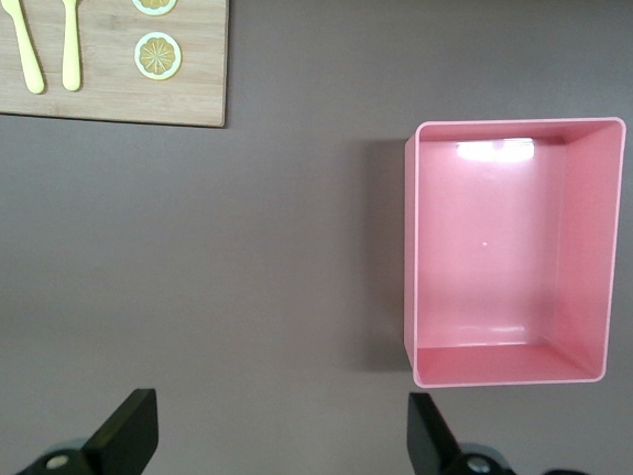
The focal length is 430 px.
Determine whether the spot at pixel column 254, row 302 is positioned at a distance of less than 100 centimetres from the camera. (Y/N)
Y
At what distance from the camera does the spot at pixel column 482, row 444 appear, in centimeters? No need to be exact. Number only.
64
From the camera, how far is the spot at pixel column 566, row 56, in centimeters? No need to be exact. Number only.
57
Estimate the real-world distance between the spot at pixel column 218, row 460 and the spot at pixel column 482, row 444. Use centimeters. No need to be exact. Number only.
40
